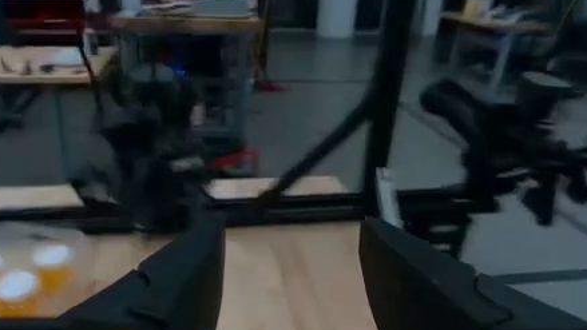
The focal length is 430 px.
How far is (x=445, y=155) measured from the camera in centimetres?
334.8

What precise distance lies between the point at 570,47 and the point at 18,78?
5363mm

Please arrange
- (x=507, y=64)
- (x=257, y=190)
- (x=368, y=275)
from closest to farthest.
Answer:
(x=368, y=275)
(x=257, y=190)
(x=507, y=64)

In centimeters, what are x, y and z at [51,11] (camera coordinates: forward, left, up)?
(361.3, 211.7, 134.6)

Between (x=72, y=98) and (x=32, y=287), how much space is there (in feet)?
7.630

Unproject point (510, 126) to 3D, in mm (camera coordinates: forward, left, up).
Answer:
(762, -367, 66)

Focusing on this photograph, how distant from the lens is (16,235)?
58.5 cm

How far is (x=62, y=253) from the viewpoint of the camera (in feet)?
1.806

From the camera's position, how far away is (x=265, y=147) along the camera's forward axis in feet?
10.407

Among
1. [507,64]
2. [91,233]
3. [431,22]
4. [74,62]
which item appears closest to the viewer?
[91,233]

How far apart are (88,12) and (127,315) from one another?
250.6 cm

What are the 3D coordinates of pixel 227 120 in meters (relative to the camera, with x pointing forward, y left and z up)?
(2.915, 0.449, 0.298)

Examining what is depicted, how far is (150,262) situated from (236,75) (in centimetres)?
280.0

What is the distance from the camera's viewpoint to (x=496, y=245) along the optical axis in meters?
2.353

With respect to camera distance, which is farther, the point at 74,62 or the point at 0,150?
the point at 0,150

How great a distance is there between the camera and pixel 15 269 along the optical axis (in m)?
0.529

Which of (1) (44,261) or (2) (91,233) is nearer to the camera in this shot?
(1) (44,261)

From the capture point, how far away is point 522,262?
2.240 metres

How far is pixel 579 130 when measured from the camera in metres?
4.093

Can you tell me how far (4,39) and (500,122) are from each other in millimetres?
3137

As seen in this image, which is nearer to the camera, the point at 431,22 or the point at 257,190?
the point at 257,190

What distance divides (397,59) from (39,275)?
595mm

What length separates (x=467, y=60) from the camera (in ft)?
17.803
